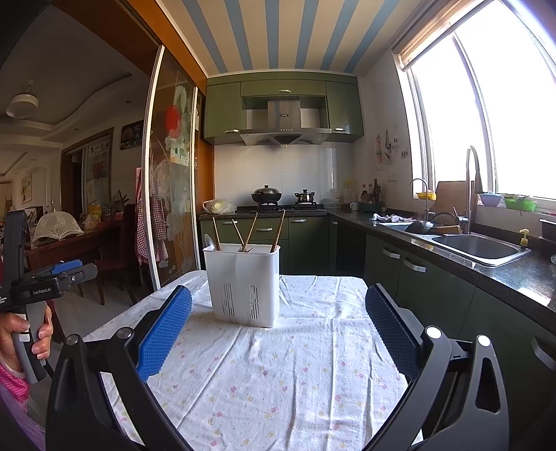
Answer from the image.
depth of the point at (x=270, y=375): 0.27 m.
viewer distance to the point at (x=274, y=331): 0.38 m.
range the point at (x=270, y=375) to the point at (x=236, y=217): 1.85 m.
